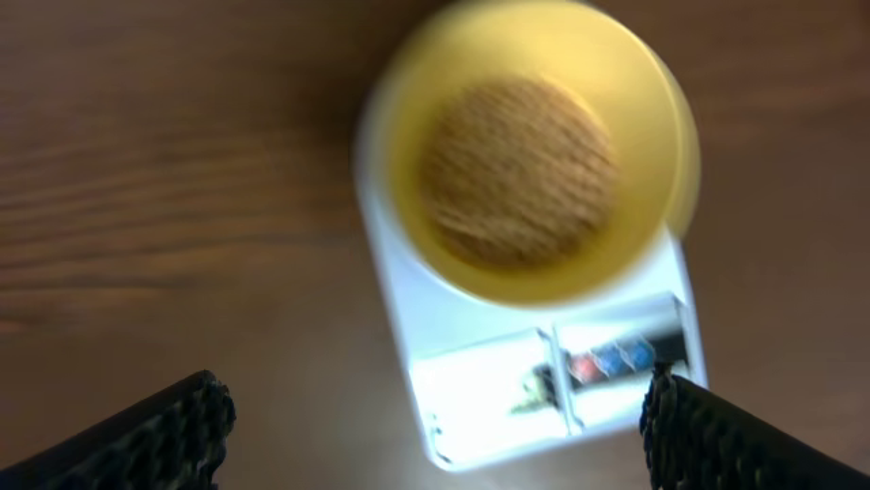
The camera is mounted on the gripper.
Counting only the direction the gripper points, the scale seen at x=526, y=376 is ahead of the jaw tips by 10.3 cm.
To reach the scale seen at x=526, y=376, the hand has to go right.
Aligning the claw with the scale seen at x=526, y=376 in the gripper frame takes 4.6 cm to the right and 8.7 cm down.
